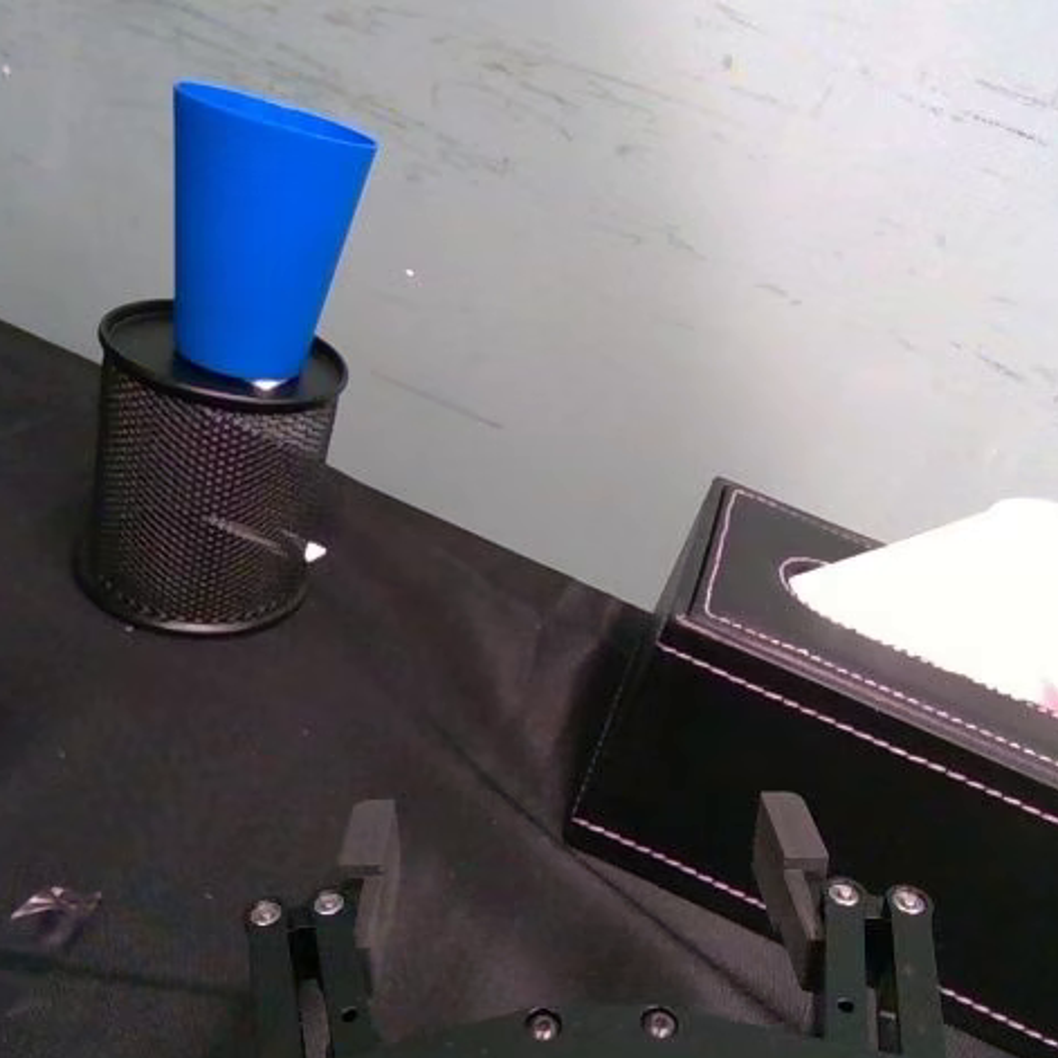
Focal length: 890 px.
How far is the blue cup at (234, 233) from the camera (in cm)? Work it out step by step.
True span ≈ 5.1 cm
Edges: (175, 215), (336, 266)
Span in pixels = sqrt((336 - 175)^2 + (266 - 215)^2) = 169 px
Distance = focal length * true span / span in pixels = 890 * 5.1 / 169 = 26.9 cm
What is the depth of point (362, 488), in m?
0.455
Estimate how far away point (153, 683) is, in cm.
29.6
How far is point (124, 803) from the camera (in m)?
0.252
